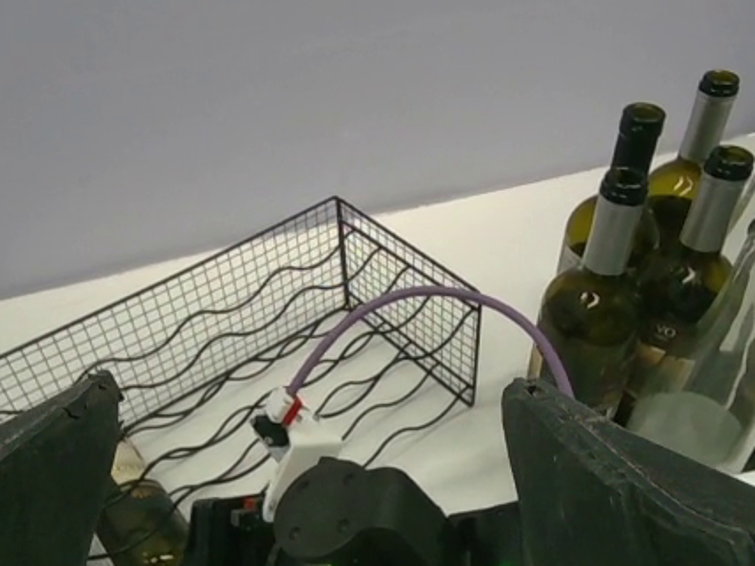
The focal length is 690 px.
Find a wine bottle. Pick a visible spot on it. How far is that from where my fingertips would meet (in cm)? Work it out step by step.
Where the fingertips would meet: pixel (313, 392), depth ~ 14.9 cm
Wine bottle: pixel (588, 314), depth ~ 47.6 cm
Forward = object depth - fingertip depth = 47.6 - 14.9 = 32.7 cm
Right of the fingertips ~ 17.5 cm
Down from the fingertips ~ -1.2 cm
Straight-line distance = sqrt(forward**2 + right**2 + down**2) = sqrt(32.7**2 + 17.5**2 + (-1.2)**2) = 37.1 cm
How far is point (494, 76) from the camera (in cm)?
85.0
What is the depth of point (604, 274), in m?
0.466
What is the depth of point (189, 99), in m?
0.758
